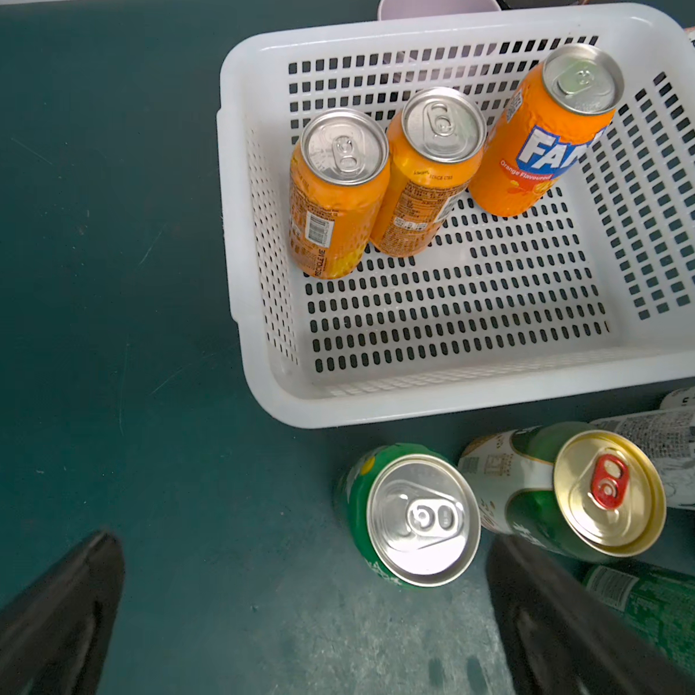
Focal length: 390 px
**Question:** If the white perforated basket at column 649, row 278 stays put, does the gold-topped can at column 564, row 483 need a nudge closer to the camera or farther from the camera to meet it?
**Answer:** Farther

**Question:** If the robot picked up the green can at column 406, row 503, would it need to carry it left or right to reach the white perforated basket at column 649, row 278?
**Answer:** Right

**Question:** If the robot picked up the green can at column 406, row 503, would it need to carry it left or right to reach the gold-topped can at column 564, row 483?
**Answer:** Right

